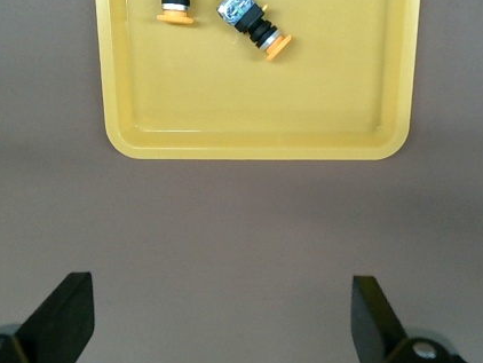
Relative to the gripper, the yellow tray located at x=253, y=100 is on the right.
Looking down the gripper's axis, the fingertips are behind the yellow tray by 35 centimetres.
